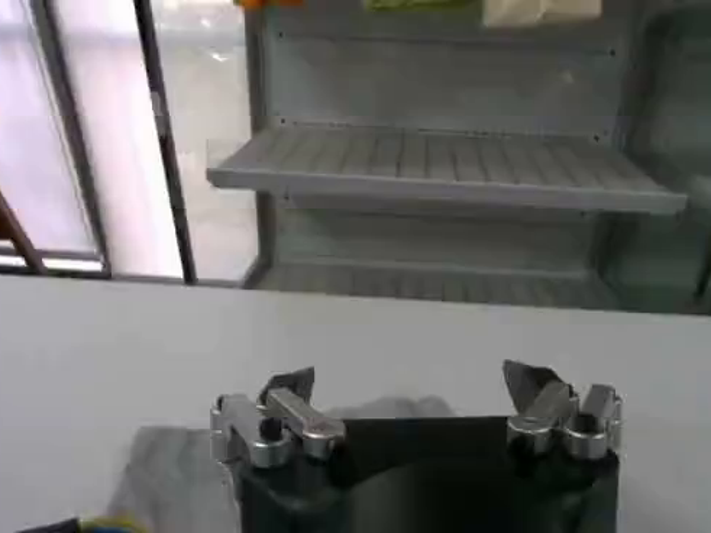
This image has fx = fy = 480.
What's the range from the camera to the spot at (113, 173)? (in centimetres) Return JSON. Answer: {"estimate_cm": 166.8}
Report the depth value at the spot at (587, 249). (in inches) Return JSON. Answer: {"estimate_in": 48.9}
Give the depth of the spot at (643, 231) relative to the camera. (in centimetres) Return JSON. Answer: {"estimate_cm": 104.4}
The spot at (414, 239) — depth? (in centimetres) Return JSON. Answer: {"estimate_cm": 131.7}
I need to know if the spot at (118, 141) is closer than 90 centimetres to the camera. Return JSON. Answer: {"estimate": false}
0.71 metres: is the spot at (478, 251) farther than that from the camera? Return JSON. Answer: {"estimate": true}
